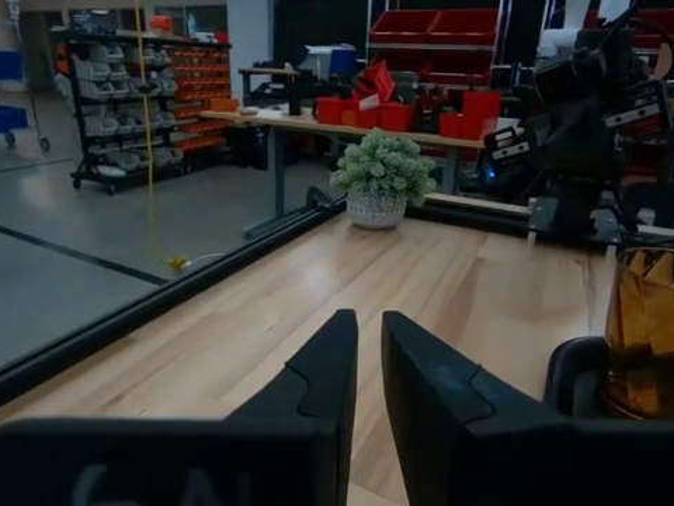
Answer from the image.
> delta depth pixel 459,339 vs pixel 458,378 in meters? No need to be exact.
0.38
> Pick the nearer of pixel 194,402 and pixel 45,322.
pixel 194,402
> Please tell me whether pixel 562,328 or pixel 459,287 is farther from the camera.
pixel 459,287
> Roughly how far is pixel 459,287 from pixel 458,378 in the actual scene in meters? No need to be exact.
0.51
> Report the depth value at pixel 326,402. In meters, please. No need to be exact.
0.06
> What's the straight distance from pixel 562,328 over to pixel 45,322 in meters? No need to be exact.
2.12
